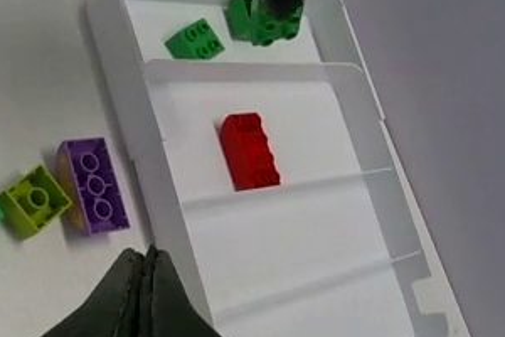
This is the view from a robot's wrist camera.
Looking from the camera, on which side of the red lego at (244, 140) would you fail to find the purple lego at (83, 164), left or right? Return JSON.
Answer: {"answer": "right"}
In image pixel coordinates, with x growing rightward, does the purple lego at (83, 164) have a larger x value than the red lego at (244, 140)? Return JSON.
Answer: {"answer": "no"}
